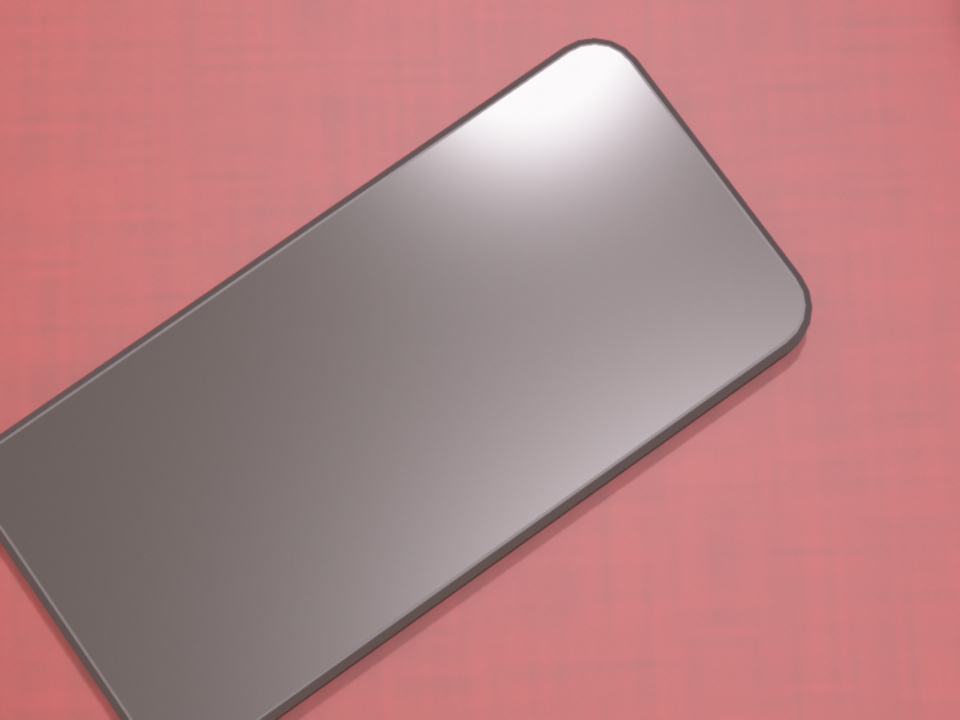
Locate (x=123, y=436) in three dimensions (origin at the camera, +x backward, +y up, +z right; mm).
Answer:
(-395, -14, -65)

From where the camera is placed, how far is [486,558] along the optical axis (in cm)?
39.2

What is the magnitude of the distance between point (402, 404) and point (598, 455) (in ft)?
0.12

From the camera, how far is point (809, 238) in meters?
0.41

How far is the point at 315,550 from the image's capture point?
392mm

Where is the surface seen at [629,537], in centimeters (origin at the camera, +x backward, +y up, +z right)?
(-40.1, -3.3, 2.8)

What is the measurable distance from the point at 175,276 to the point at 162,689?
77 mm

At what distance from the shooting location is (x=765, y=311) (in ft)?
1.31

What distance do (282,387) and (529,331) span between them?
4.6 centimetres

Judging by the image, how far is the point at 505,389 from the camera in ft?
1.30

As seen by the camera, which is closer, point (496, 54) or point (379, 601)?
point (379, 601)

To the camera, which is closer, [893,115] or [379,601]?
[379,601]

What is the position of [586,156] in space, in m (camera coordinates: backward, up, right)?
(-0.405, 0.038, 0.020)

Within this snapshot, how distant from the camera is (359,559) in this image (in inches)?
15.41

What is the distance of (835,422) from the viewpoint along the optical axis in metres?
0.41

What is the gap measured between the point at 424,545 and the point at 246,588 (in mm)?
33

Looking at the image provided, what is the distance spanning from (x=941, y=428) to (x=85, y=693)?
16.5cm

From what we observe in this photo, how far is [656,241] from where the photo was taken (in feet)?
1.32

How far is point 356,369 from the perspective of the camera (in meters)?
0.40

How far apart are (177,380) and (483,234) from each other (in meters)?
0.06
